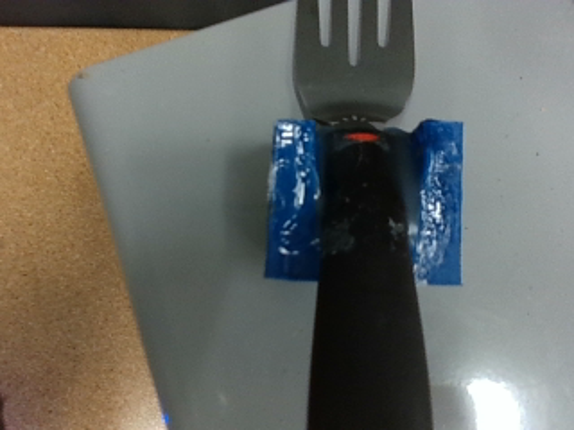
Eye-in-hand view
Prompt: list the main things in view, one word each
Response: fork, block, panel

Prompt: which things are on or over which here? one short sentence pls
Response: The fork's black handle lies across the blue block, which is on the grey flat panel.

Prompt: Tell me the distance from the viewpoint to the black-handled metal fork seen at (359, 180). Give it in centimeters.
Response: 13.9

Prompt: depth of the surface at (452, 81)
Give it in centimeters.
Response: 19.7

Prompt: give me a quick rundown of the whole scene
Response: A fork with a metal head and a black handle lies across a shiny blue block with raised sides. The block is on a smooth grey panel with a rounded corner. A speckled tan surface shows along the left, and there's a bright reflection on the panel at the lower right.

